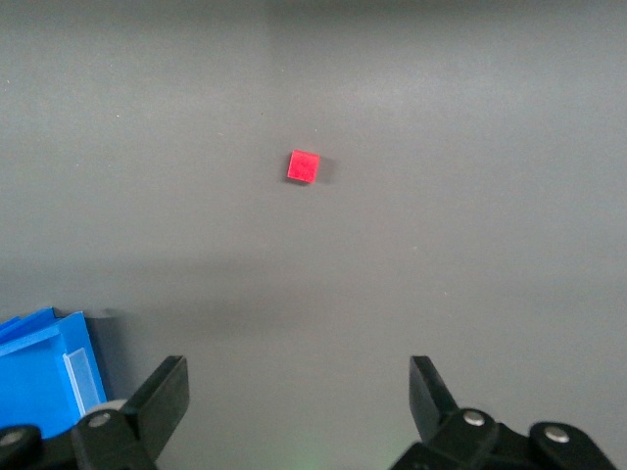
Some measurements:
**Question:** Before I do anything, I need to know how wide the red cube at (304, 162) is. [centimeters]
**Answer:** roughly 3.4 cm

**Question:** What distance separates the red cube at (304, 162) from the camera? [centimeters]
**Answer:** roughly 49.5 cm

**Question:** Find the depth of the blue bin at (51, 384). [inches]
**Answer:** roughly 23.6 in

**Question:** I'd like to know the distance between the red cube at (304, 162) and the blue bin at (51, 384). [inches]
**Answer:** roughly 21.1 in

